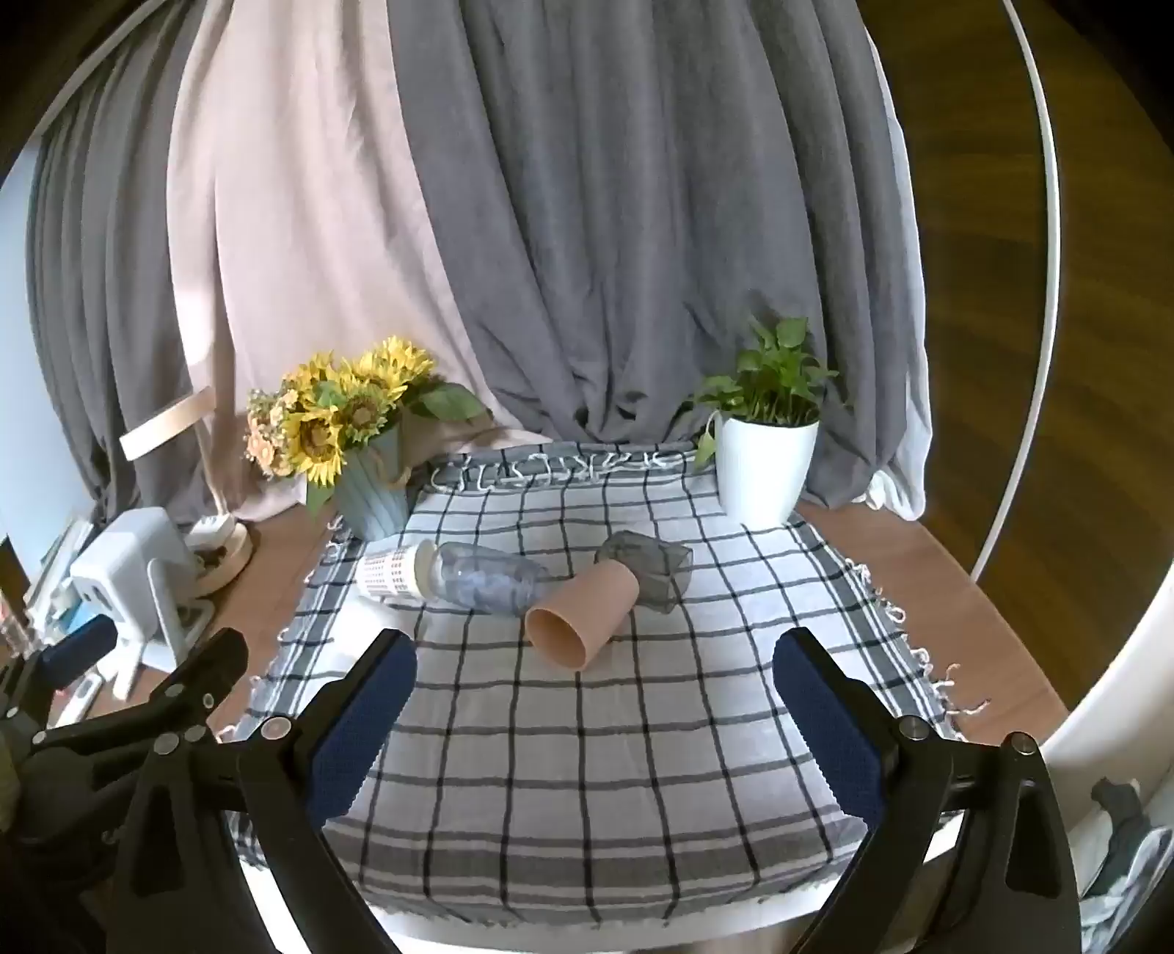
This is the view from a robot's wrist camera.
To set a sponge in the same half of the image as the white potted plant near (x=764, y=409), should the robot put it in the right or left half?
1) left 2) right
=> 2) right
Trimming one side off the image so that the white potted plant is cut out, which side goes, the right or left?
1) left 2) right
=> 2) right
